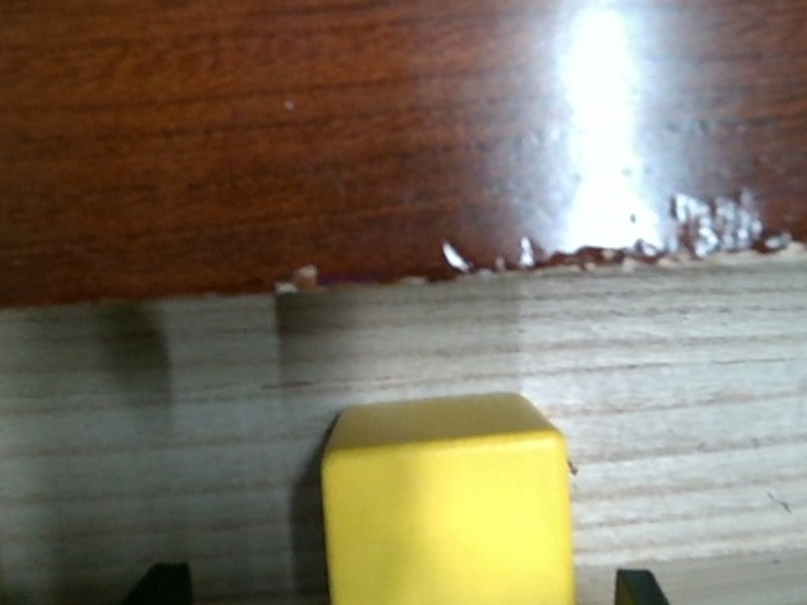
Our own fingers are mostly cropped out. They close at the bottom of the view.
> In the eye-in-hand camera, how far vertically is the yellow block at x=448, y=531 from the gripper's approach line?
up by 0.7 in
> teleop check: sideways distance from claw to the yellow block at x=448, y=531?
right by 0.3 in
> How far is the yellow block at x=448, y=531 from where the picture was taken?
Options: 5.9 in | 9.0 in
5.9 in
